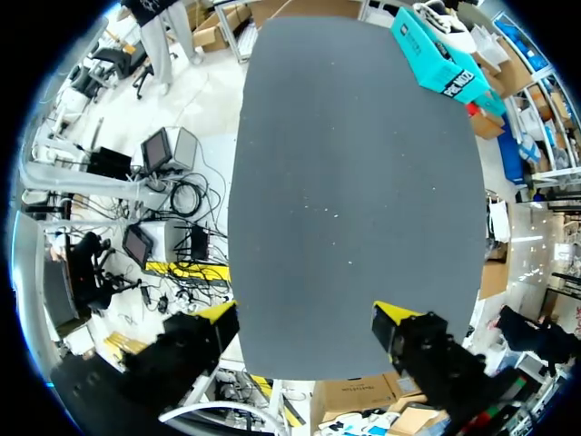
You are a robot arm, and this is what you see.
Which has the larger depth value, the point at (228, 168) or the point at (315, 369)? the point at (228, 168)
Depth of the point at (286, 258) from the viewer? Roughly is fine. roughly 37 cm
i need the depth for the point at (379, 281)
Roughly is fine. roughly 38 cm
